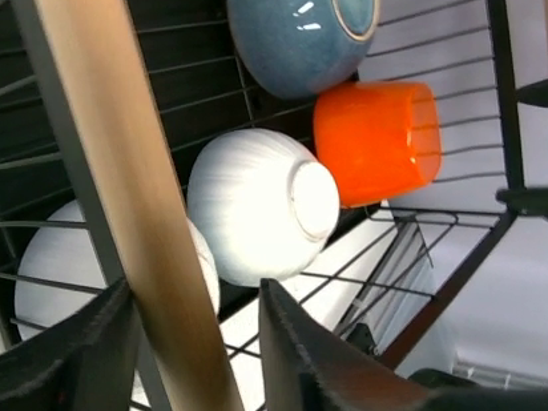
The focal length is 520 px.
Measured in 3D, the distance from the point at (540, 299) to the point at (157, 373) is 702 millimeters.
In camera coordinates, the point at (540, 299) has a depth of 723 millimeters.
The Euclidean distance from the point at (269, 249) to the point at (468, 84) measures 317 millimeters.
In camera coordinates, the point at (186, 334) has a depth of 129 millimeters.
